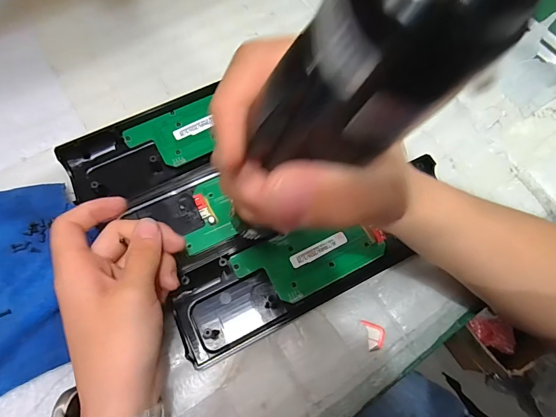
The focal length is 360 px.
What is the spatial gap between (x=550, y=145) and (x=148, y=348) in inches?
15.22

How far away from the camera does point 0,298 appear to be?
0.273 meters

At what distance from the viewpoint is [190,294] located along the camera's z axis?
0.916 ft

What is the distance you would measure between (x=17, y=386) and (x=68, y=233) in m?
0.128

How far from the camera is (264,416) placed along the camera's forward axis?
256 mm

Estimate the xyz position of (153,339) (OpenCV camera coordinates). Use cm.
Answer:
(-6.9, 7.3, 20.2)

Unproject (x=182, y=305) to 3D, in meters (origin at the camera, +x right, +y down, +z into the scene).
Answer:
(-0.072, 0.073, 0.273)

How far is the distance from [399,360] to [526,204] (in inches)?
7.23

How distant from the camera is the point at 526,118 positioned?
0.356m

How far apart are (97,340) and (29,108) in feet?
0.873

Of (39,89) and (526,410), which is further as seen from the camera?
(526,410)

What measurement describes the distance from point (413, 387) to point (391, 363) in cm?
18.7

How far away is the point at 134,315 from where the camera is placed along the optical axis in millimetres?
197

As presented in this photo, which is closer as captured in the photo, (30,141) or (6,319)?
(6,319)

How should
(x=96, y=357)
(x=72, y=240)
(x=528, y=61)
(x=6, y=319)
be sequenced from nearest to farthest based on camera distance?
1. (x=96, y=357)
2. (x=72, y=240)
3. (x=6, y=319)
4. (x=528, y=61)

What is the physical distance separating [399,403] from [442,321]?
17.7 cm

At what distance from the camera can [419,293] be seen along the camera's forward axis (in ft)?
0.959

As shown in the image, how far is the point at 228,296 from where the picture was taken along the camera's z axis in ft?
0.926

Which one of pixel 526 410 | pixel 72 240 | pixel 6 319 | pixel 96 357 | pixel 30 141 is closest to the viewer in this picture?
pixel 96 357

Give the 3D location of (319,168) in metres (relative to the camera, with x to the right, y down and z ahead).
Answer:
(0.012, -0.012, 0.108)

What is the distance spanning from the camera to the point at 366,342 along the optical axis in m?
0.276

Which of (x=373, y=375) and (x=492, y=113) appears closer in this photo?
(x=373, y=375)

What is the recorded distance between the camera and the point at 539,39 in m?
0.397
